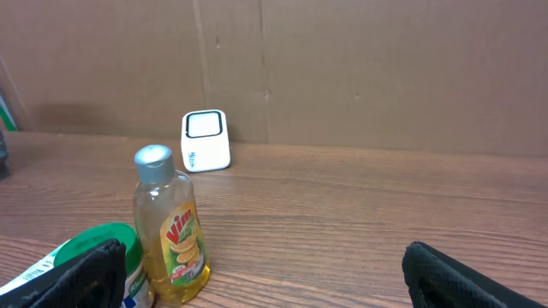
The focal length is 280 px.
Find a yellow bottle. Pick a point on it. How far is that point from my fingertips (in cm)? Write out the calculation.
Where the fingertips would meet: at (271, 254), depth ≈ 9.5 cm
Yellow bottle: at (169, 234), depth ≈ 25.1 cm
Ahead = object depth - fingertip depth = 25.1 - 9.5 = 15.6 cm
Right of the fingertips ≈ -9.2 cm
Down from the fingertips ≈ 3.9 cm
Total distance = √(ahead² + right² + down²) = √(15.6² + (-9.2)² + 3.9²) = 18.5 cm
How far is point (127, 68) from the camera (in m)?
0.671
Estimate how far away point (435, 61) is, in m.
0.506
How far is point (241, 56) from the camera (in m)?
0.591
